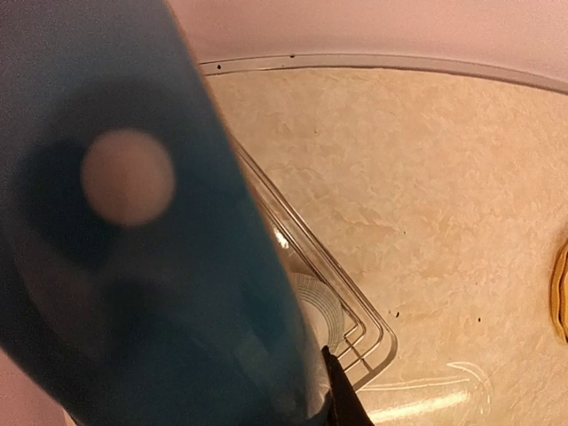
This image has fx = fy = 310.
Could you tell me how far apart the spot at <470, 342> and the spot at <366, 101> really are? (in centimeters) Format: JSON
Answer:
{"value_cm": 33.9}
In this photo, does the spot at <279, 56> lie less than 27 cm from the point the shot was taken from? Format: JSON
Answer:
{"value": false}
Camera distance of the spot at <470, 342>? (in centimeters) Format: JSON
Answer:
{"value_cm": 33.0}
